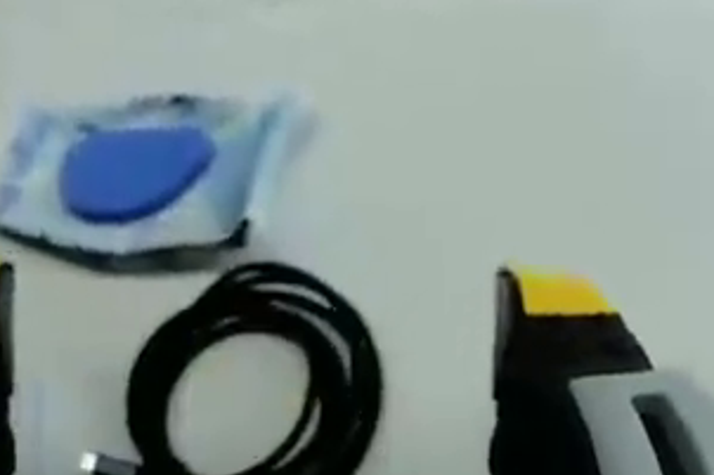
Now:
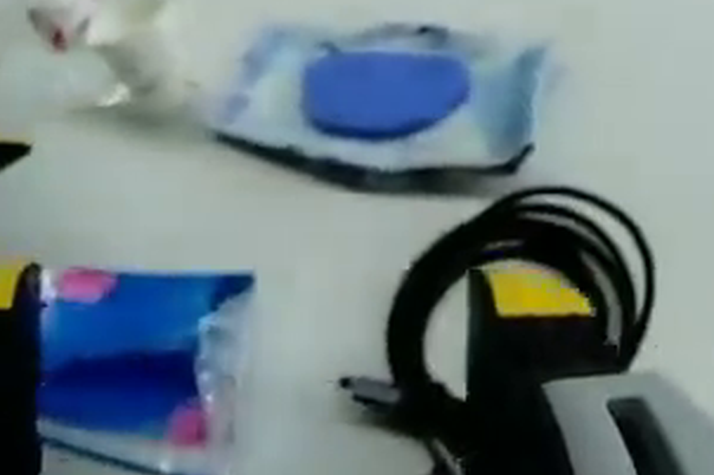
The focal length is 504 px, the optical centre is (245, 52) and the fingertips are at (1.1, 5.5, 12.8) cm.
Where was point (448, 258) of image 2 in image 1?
[183, 337]
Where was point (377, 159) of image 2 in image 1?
[116, 243]
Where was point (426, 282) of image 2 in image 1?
[162, 362]
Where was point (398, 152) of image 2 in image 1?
[136, 234]
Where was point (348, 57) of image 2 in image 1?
[106, 137]
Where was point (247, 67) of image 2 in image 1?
[16, 156]
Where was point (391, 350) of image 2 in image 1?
[132, 429]
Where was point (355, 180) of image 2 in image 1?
[103, 264]
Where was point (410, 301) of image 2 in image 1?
[142, 382]
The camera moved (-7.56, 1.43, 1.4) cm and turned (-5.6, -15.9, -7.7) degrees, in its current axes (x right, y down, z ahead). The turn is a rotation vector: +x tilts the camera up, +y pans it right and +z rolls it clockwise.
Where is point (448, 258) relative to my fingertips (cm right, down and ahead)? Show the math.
Match in image 1: (183, 337)
Lens distortion: too large to triangulate
Depth by eye ≈ 18.9 cm
Right of the camera ≈ 8.6 cm
Down from the camera ≈ 8.8 cm
Offset = (right, down, depth) − fingertips = (8.6, 8.8, 18.9) − (1.1, 5.5, 12.8) = (7.5, 3.3, 6.1) cm
Would closing now pinch that exact spot? no
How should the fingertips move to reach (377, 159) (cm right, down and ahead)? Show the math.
Match in image 1: (116, 243)
Lens distortion: too large to triangulate
Depth by eye ≈ 25.1 cm
Right of the camera ≈ 6.8 cm
Down from the camera ≈ 5.6 cm
Offset = (right, down, depth) − fingertips = (6.8, 5.6, 25.1) − (1.1, 5.5, 12.8) = (5.7, 0.1, 12.3) cm
Would closing now pinch that exact spot? no
